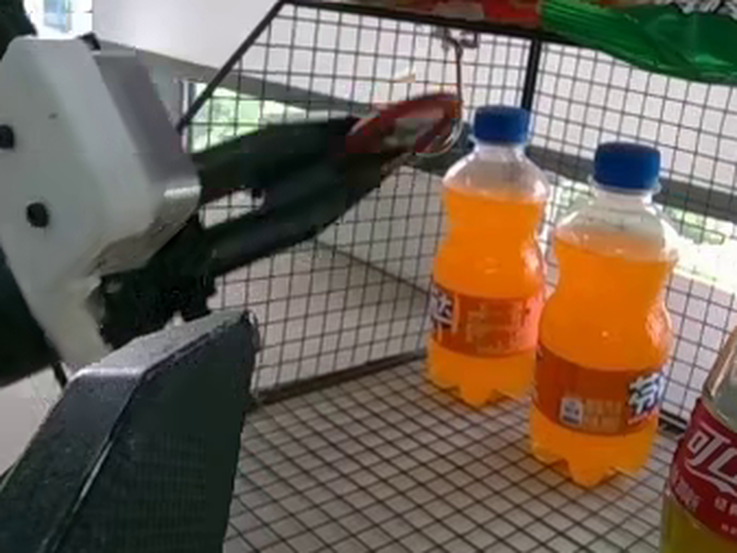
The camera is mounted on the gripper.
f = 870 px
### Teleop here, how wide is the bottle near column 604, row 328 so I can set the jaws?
6 cm

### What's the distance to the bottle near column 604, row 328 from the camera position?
40 cm

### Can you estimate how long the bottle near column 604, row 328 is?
17 cm

